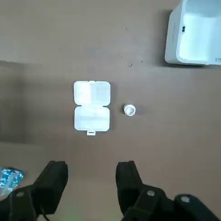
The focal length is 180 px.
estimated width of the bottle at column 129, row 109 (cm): 4
